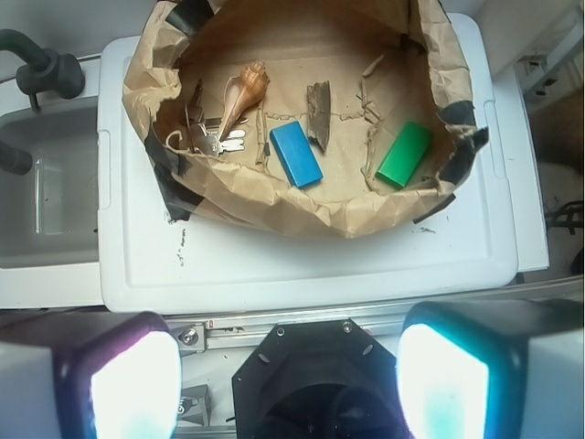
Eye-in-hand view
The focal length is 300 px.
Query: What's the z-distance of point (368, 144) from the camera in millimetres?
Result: Measured from the camera, point (368, 144) is 316mm away.
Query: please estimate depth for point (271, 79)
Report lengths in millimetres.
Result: Seen from the camera, point (271, 79) lies at a depth of 326mm.
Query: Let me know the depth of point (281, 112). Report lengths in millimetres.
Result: The range from the camera to point (281, 112) is 321mm.
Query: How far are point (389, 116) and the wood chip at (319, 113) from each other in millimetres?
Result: In the real scene, point (389, 116) and the wood chip at (319, 113) are separated by 75mm, point to point.
